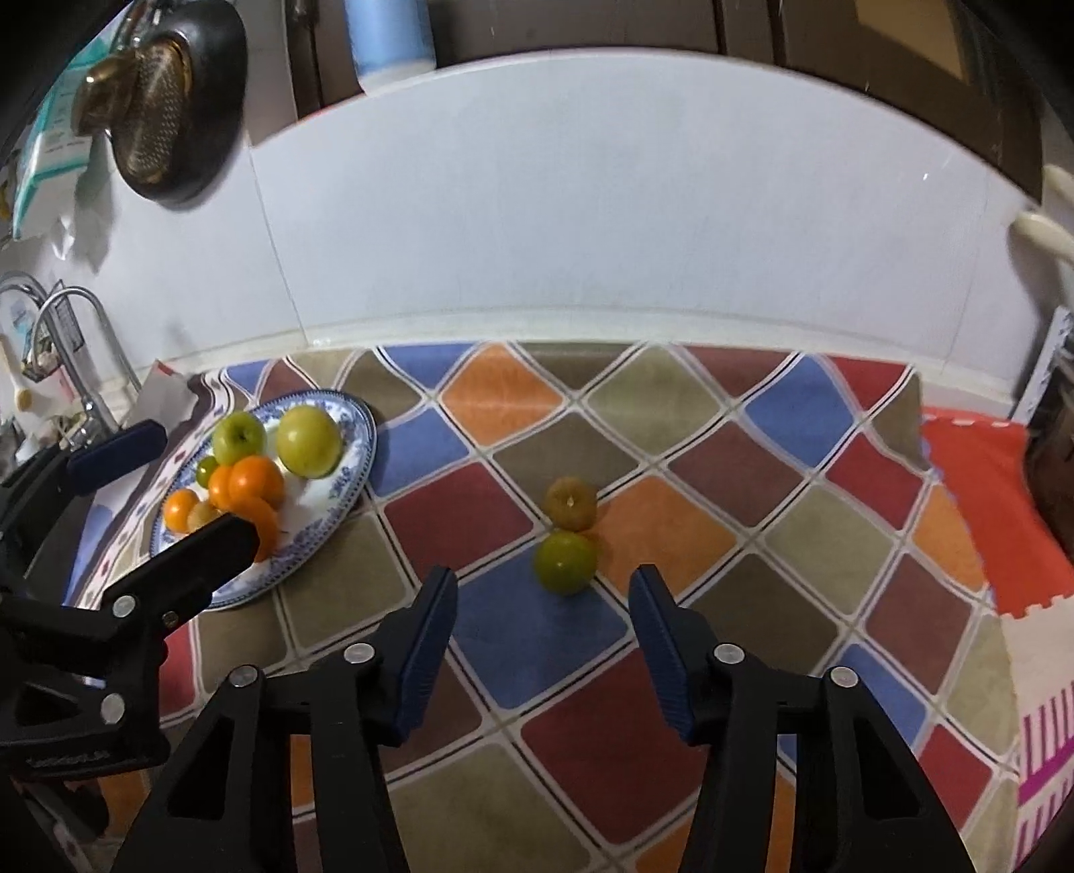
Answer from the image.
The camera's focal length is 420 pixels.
Q1. Looking at the picture, what's the actual width of the green fruit located at x=564, y=562? I need it in cm. Return JSON.
A1. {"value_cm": 2.8}

Q2. Say which is nearer to the lens: the plate or the green fruit located at x=564, y=562. Return JSON.
A2. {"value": "green fruit"}

